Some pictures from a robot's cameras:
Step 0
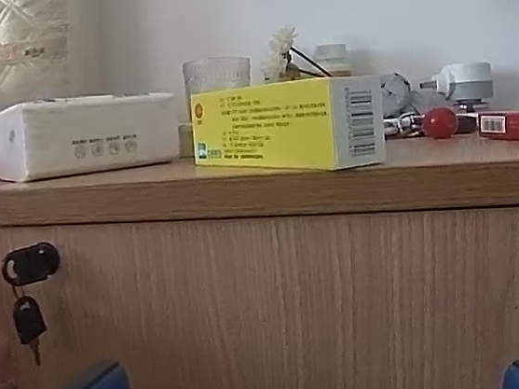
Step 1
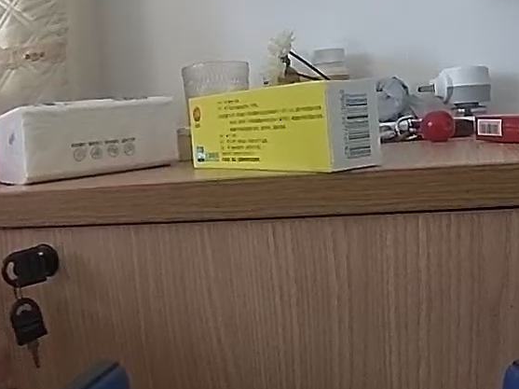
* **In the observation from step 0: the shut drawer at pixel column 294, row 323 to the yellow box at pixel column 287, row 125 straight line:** 12.1 centimetres
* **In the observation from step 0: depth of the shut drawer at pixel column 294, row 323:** 42.3 centimetres
